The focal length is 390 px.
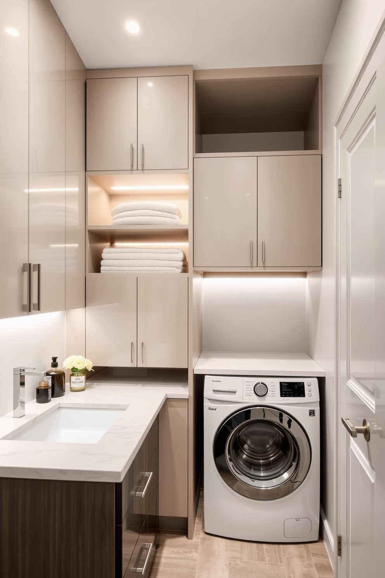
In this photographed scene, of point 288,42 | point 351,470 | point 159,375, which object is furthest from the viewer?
point 159,375

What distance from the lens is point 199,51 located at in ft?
7.07

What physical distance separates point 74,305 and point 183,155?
3.53 feet

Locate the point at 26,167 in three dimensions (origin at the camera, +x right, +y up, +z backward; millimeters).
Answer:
(-685, 499, -1592)

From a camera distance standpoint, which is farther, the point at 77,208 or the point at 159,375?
the point at 159,375

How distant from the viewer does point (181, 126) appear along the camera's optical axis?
7.44 ft

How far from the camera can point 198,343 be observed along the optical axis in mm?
2574

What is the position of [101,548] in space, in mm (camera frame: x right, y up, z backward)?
(-307, -870, -1298)

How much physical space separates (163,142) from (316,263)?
116 centimetres

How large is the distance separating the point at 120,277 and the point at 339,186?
50.7 inches

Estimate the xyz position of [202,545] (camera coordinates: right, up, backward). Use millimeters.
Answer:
(52, -1414, -2133)

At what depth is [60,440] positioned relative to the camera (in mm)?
1884

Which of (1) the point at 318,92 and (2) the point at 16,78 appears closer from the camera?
(2) the point at 16,78

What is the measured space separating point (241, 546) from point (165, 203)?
6.51ft

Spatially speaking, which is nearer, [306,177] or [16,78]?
[16,78]

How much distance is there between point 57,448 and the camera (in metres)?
1.43

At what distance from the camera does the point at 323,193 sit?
7.48ft

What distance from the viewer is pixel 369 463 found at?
1325 millimetres

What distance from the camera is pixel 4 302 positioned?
1.43 meters

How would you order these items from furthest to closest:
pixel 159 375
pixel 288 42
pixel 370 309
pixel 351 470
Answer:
pixel 159 375 → pixel 288 42 → pixel 351 470 → pixel 370 309

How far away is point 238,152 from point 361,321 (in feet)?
4.52

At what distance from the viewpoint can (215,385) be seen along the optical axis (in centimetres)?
221

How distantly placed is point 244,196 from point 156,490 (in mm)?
1755
